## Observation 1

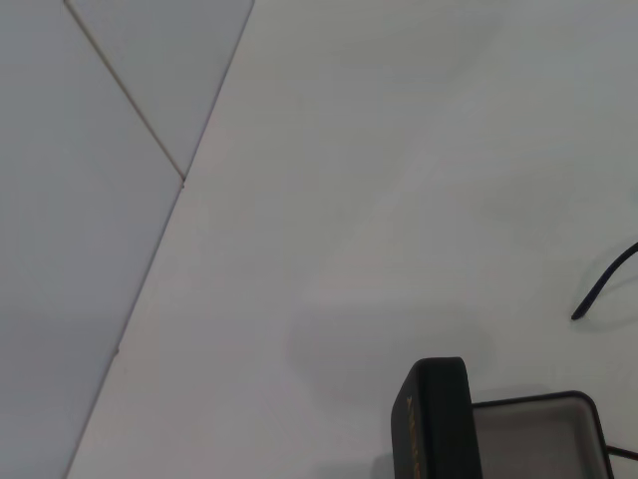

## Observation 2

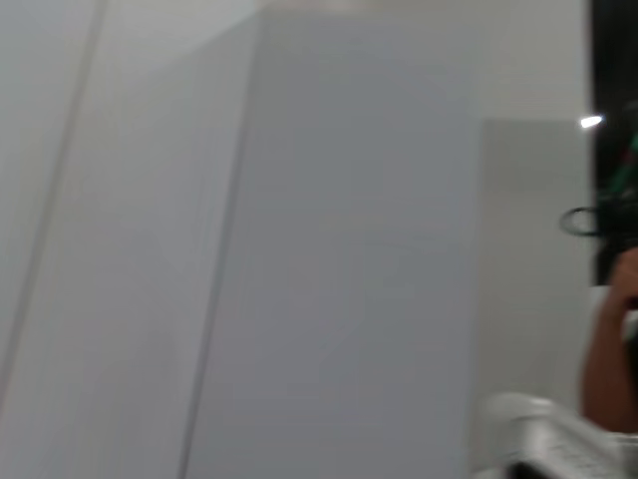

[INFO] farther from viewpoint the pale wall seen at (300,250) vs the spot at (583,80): the spot at (583,80)
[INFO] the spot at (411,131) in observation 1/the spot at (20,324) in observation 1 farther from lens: the spot at (411,131) in observation 1
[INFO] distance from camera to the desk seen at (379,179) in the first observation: 15.9 in
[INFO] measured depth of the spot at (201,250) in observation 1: 16.4 in
